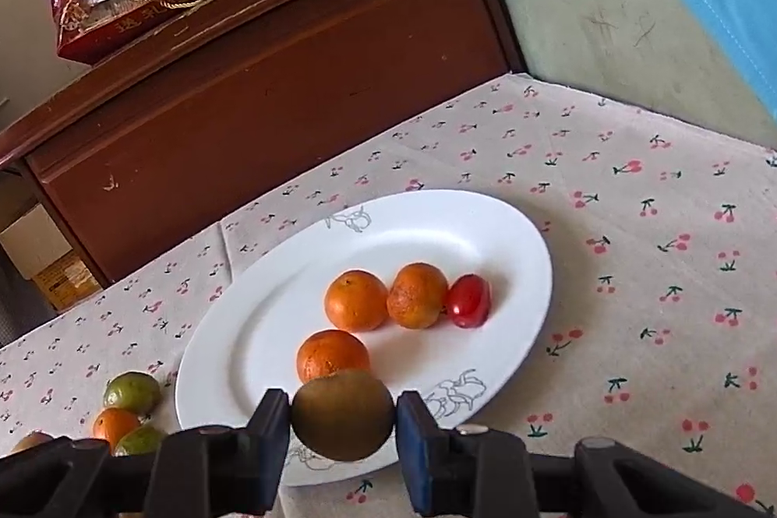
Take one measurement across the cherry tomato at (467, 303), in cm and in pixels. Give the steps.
Real size ≈ 2.4 cm
Opposite edges: (467, 274), (467, 328)
Size in pixels = 328 − 274 = 54 px
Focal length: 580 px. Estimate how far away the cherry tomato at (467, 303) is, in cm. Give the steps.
Distance = focal length × real size / size in pixels = 580 × 2.4 / 54 = 25.8 cm
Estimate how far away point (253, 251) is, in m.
0.422
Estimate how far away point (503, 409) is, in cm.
22.1
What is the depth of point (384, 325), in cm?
28.8
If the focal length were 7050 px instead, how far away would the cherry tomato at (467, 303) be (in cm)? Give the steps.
Distance = focal length × real size / size in pixels = 7050 × 2.4 / 54 = 313.3 cm
